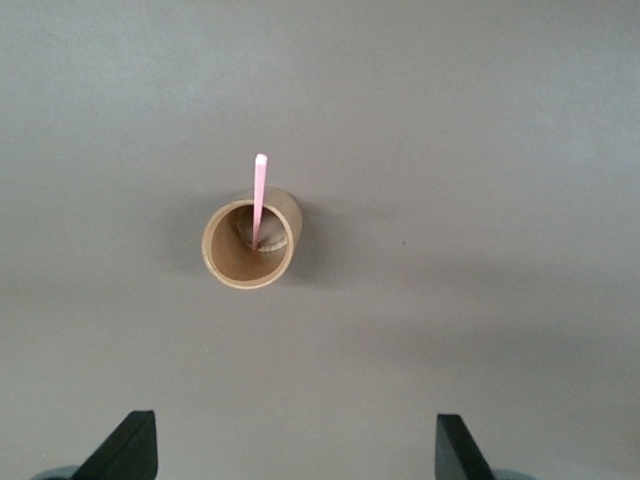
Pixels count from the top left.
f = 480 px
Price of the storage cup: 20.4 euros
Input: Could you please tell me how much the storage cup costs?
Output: 20.4 euros
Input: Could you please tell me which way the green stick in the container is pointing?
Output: The stick is actually pink rather than green, and its free end points towards the top of the photo.
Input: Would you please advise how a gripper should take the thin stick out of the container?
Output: Grip the stick gently near its exposed end and draw it out along its length, so the container doesn't tip.
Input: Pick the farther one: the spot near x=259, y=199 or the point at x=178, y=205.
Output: That would be the point at x=178, y=205.
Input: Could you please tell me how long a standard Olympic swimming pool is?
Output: A standard Olympic swimming pool is 50 metres long.
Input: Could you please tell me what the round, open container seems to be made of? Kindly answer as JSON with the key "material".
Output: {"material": "wood or bamboo"}
